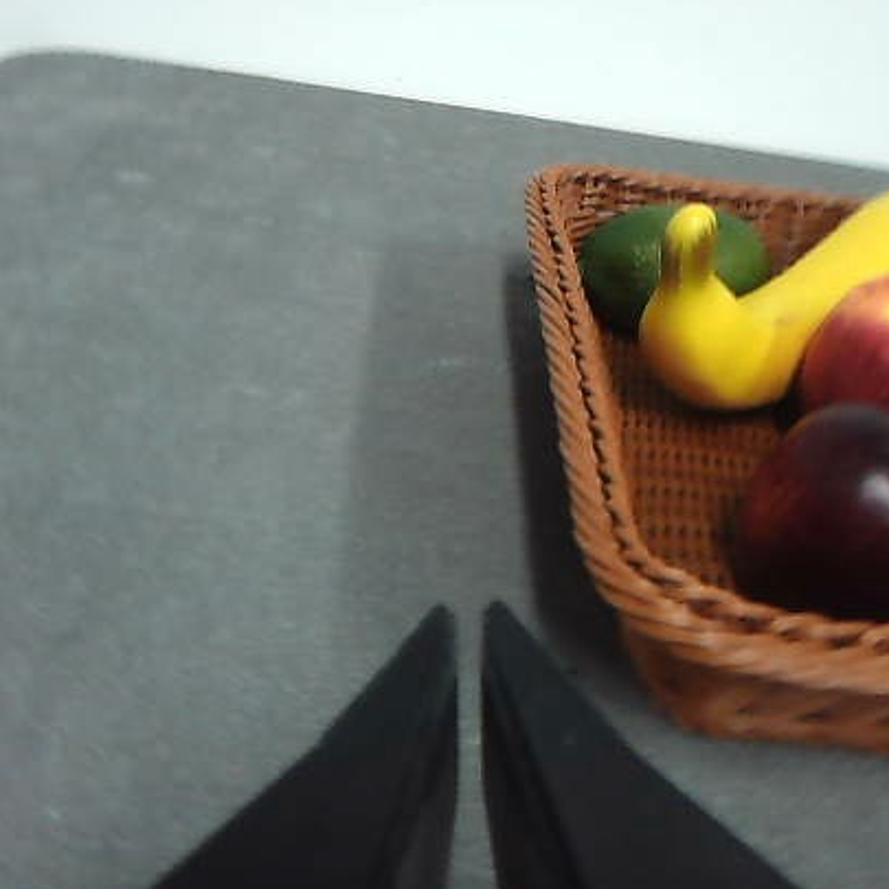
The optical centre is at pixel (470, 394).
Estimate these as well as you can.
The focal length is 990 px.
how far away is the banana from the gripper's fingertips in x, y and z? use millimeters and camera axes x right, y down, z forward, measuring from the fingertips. [86, -45, 218]
